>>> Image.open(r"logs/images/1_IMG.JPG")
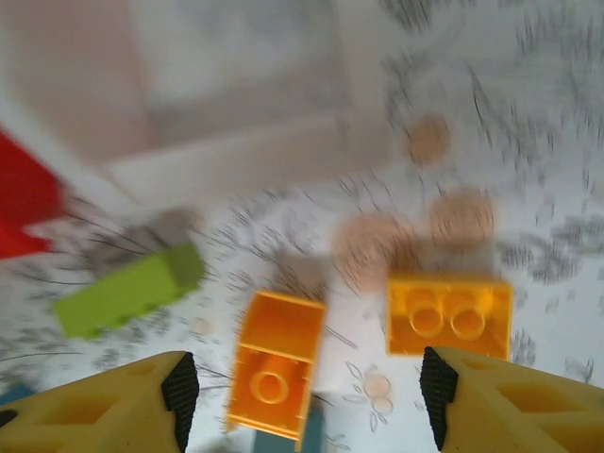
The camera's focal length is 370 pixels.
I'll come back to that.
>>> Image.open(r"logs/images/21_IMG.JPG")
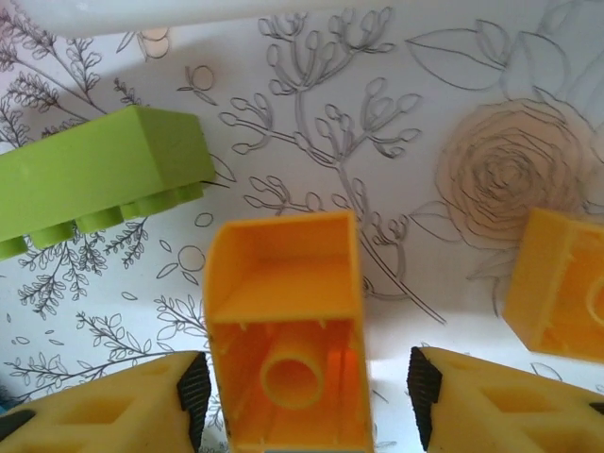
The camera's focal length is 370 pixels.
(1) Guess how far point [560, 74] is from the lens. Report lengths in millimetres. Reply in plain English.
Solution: 92 millimetres from the camera.
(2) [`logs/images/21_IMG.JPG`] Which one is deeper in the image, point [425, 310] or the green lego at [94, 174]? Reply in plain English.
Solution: The farther one is point [425, 310].
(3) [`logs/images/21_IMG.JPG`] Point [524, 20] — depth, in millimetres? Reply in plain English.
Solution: I'd say 90 millimetres.
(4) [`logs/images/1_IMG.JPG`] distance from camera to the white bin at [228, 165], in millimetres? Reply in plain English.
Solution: I'd estimate 140 millimetres.
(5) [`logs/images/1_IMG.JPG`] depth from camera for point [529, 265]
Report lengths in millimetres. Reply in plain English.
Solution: Somewhere near 161 millimetres.
